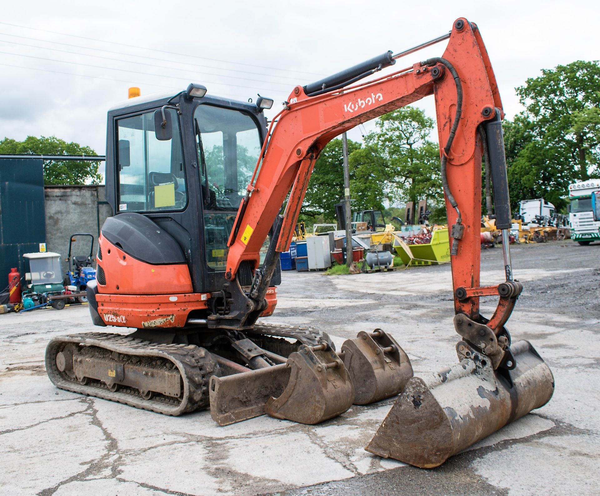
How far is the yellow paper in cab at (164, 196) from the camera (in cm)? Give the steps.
Edge pixels: (164, 183), (164, 207)
True size ≈ 24.2 cm
Apparent size = 207 − 183 = 24 px
Focal length ≈ 550 px
Distance from the camera = focal length × true size / apparent size = 550 × 24.2 / 24 = 554.6 cm
